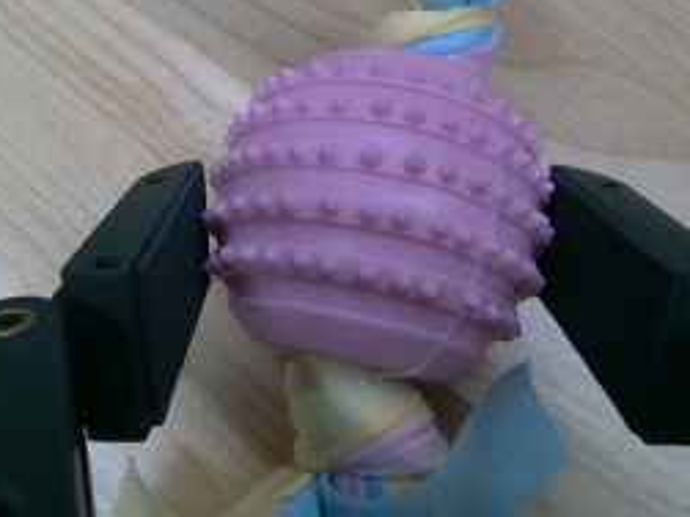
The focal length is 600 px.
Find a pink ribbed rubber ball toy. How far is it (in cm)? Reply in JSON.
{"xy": [377, 221], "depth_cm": 6.8}
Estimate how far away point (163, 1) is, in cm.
15.5
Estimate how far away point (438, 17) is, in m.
0.091
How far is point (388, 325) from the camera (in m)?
0.070
